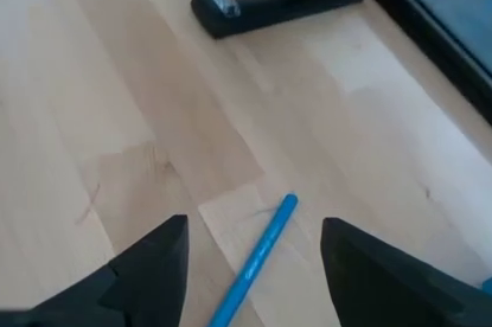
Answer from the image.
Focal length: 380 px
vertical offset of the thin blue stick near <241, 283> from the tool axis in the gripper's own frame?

Down by 58 mm.

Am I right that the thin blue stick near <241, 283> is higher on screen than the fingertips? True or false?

False.

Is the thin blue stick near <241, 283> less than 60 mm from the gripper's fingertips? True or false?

False.

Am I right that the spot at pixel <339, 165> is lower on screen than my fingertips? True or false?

False.

